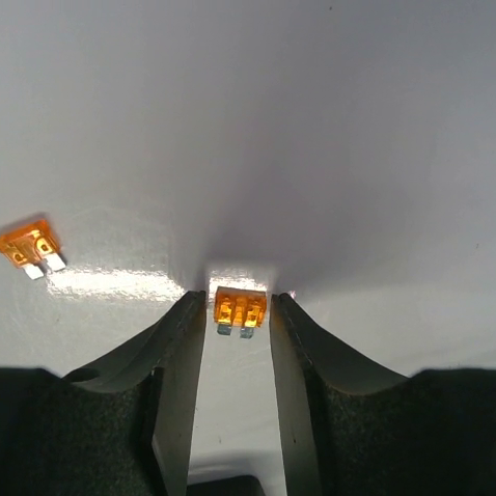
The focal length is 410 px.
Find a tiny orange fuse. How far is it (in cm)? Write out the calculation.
Location: (30, 246)
Edges: (10, 260), (57, 241)
Size in pixels = sqrt((57 - 10)^2 + (260 - 241)^2) = 51 px
Actual size ≈ 1.8 cm
Distance from the camera = focal length * actual size / size in pixels = 410 * 1.8 / 51 = 14.5 cm
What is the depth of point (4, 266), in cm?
14.4
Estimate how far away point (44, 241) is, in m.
0.14
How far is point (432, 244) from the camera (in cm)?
14.0
